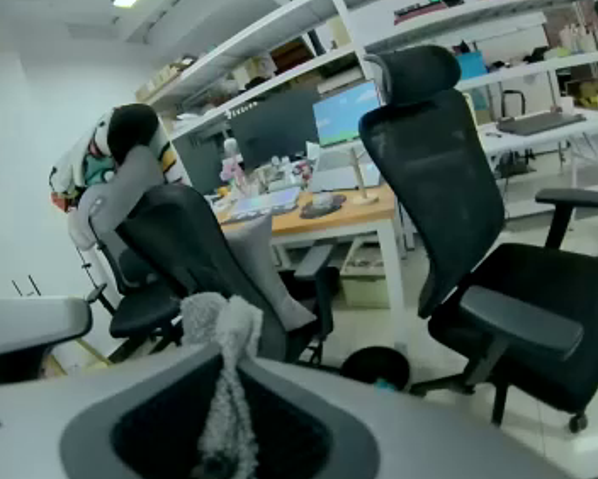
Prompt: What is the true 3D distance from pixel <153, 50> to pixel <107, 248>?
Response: approx. 2.67 meters

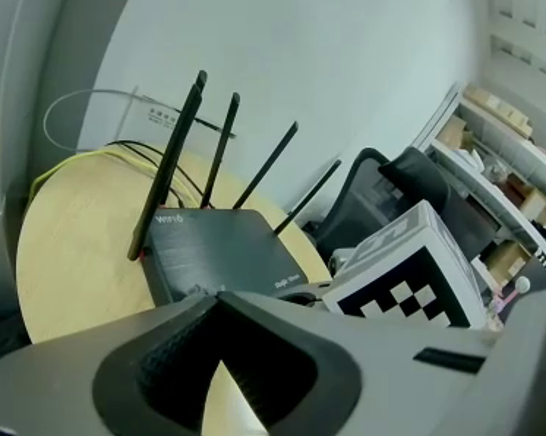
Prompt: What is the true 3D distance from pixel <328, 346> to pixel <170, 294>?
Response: approx. 0.19 meters

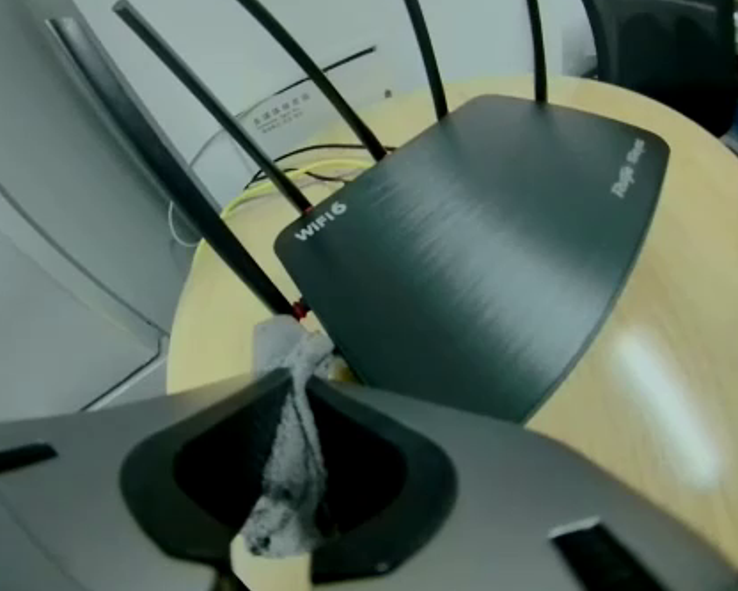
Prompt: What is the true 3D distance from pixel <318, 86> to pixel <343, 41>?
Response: approx. 0.33 meters

